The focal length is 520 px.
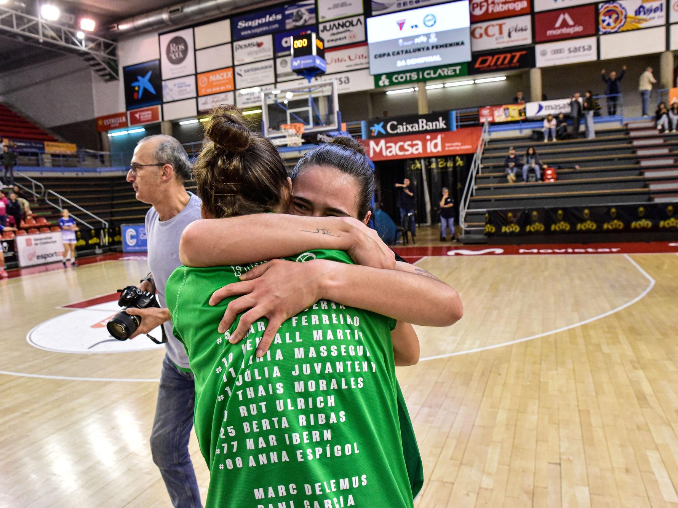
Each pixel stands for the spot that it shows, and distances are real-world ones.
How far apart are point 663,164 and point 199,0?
17996 millimetres

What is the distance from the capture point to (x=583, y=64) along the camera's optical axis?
63.3ft

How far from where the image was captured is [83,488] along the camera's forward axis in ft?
9.97

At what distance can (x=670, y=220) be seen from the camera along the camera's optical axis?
11.8 meters

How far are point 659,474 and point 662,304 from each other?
4.30 meters

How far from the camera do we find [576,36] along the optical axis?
17.6 m

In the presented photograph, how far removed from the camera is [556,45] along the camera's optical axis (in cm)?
1784

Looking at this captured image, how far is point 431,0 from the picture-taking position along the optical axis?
18748 mm

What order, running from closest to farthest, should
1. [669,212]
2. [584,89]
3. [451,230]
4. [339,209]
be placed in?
[339,209], [669,212], [451,230], [584,89]

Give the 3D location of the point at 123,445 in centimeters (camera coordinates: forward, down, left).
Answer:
(356, 131, 148)

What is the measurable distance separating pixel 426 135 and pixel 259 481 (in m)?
15.9

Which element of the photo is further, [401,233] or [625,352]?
[401,233]

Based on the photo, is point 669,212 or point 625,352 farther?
point 669,212

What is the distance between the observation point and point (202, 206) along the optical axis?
3.59ft

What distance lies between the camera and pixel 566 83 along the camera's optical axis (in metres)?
19.7

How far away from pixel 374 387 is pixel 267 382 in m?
0.19

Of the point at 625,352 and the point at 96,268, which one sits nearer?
the point at 625,352

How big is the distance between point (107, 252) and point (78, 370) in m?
13.9

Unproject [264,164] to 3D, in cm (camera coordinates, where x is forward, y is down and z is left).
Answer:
(101, -17, 15)

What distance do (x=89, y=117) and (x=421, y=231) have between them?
17.9 metres

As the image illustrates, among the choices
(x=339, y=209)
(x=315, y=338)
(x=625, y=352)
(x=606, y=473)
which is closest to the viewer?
(x=315, y=338)

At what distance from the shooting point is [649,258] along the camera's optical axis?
384 inches

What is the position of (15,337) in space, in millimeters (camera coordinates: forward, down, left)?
(6686, 1075, 4174)
